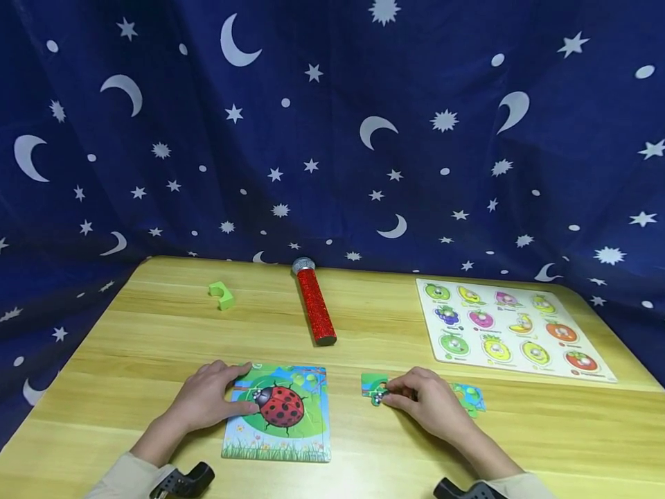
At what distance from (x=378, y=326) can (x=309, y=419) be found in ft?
0.77

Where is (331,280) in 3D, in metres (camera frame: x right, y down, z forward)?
(-0.003, 0.078, 0.729)

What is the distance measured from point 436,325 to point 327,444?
32.2 centimetres

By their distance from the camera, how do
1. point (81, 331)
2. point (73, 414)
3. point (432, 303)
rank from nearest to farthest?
point (73, 414)
point (81, 331)
point (432, 303)

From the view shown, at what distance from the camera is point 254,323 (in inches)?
23.74

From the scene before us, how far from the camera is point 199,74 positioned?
1.459 feet

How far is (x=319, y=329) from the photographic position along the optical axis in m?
0.58

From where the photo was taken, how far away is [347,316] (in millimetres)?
645

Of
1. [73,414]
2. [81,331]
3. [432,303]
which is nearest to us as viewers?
[73,414]

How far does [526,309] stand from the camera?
71.7 centimetres

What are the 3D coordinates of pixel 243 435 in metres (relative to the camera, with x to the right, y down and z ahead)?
(-0.127, 0.292, 0.438)

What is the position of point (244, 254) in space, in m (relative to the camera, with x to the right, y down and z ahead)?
(-0.206, 0.014, 0.729)

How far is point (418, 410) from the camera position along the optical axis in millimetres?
463

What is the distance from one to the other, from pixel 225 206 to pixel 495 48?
498mm

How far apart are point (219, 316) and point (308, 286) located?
0.618 feet

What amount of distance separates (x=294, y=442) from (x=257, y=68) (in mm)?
605

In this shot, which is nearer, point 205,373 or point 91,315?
point 205,373

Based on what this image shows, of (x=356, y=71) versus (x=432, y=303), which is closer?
(x=356, y=71)

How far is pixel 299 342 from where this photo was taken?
584 mm

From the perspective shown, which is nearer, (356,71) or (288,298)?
(356,71)

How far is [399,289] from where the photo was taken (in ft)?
2.38

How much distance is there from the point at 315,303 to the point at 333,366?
131mm

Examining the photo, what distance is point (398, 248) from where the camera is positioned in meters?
0.73
